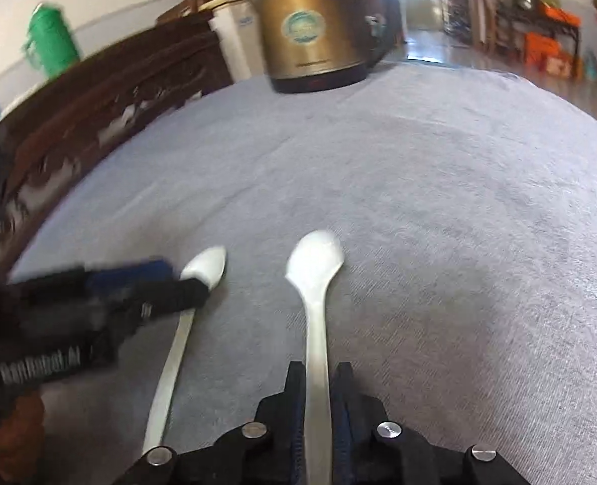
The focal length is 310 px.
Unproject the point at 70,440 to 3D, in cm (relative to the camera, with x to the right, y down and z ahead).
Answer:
(-13.2, 10.2, 11.0)

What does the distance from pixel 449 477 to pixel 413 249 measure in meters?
0.11

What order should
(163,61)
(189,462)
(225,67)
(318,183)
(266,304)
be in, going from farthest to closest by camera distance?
(225,67), (163,61), (318,183), (266,304), (189,462)

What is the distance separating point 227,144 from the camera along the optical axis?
29.6cm

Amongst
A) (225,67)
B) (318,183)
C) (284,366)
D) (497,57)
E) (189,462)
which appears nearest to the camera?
(189,462)

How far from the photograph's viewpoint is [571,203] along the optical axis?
145mm

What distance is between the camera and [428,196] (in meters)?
0.17

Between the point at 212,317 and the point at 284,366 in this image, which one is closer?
the point at 284,366

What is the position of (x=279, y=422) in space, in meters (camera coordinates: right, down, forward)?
(-0.006, 0.051, 0.078)

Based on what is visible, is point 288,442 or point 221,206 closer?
point 288,442

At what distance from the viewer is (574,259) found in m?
0.12

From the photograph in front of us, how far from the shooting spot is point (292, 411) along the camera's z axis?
0.08 meters

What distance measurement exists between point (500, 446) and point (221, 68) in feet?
3.02

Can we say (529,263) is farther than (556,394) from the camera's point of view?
Yes

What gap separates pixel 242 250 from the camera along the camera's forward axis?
17.6 cm

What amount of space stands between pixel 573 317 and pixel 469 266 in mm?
60

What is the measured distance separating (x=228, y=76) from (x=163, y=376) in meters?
0.85

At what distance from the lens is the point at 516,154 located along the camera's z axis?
19.0 cm

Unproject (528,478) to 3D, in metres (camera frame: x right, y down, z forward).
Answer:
(0.082, 0.080, 0.061)

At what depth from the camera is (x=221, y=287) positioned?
161 millimetres

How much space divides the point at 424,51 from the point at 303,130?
10.818 feet

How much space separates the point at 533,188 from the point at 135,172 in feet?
1.28

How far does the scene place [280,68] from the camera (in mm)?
376
